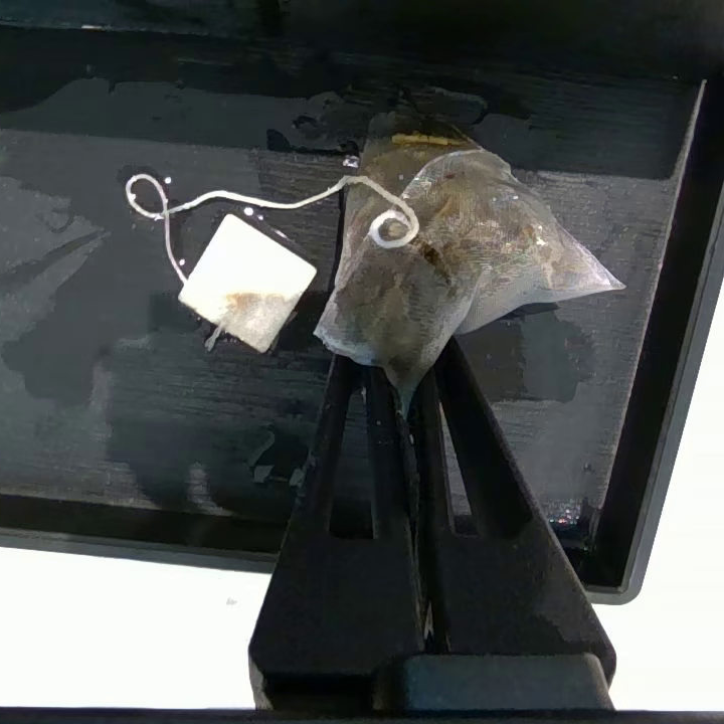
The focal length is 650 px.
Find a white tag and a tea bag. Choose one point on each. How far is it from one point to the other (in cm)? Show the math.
White tag: at (251, 278), depth ≈ 13.4 cm
Tea bag: at (493, 257), depth ≈ 10.2 cm
Gap in the image plane ≈ 4.2 cm
Depth gap = 13.4 − 10.2 = 3.2 cm
Distance = √(gap in the image plane² + depth gap²) = √(4.2² + 3.2²) = 5.3 cm
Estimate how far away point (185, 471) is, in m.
0.147
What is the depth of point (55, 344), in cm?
13.7
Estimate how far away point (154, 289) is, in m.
0.135
